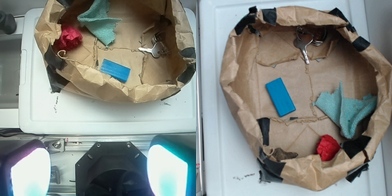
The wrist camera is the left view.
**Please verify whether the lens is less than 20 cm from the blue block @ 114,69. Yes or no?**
No.

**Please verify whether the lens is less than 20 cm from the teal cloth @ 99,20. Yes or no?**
No.

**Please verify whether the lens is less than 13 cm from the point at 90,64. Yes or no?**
No.

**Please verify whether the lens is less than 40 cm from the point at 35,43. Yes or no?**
Yes.

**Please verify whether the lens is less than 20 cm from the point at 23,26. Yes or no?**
No.

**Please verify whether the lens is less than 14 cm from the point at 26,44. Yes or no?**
No.

